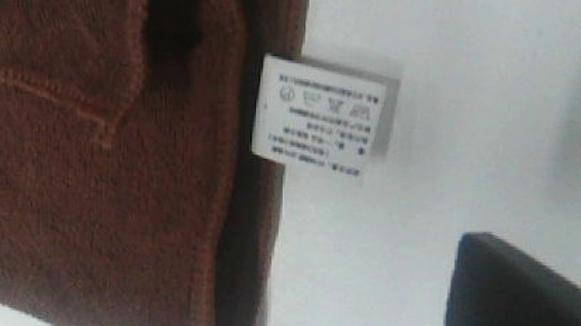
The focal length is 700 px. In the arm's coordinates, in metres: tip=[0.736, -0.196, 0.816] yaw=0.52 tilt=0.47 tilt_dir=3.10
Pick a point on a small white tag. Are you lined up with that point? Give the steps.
Small white tag: at (325, 121)
Spot straight below the gripper: (293, 199)
Gap right in the image: about 0.009 m
Gap up in the image: about 0.021 m
Image right, in the arm's axes = (cos(yaw), sin(yaw)) = (cos(0.52), sin(0.52)) = (0.868, 0.497)
Image up, in the arm's axes = (-sin(yaw), cos(yaw)) = (-0.497, 0.868)
Move = gap right * image right + gap up * image up = 0.009 * (0.868, 0.497) + 0.021 * (-0.497, 0.868) = (-0.003, 0.023) m
New position = tip + move = (0.736, -0.196) + (-0.003, 0.023) = (0.733, -0.173) m
Distance to move = sqrt((-0.003)^2 + 0.023^2) = 0.023 m
Lined up (within 0.02 m)? 0.023 >= 0.02, so no
